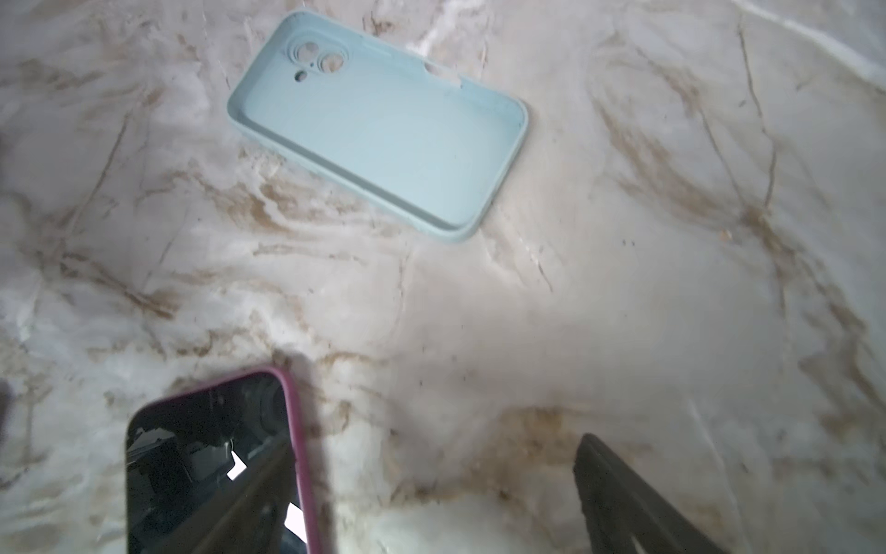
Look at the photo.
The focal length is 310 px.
In this image, the pink case at 293,408 sits on the gripper's left.
For the fingers to line up with the light blue phone case at 413,137, the hand should shift one centimetre left.
In the end effector frame, the vertical misalignment between the approach axis and the light blue phone case at 413,137 is seven centimetres up.
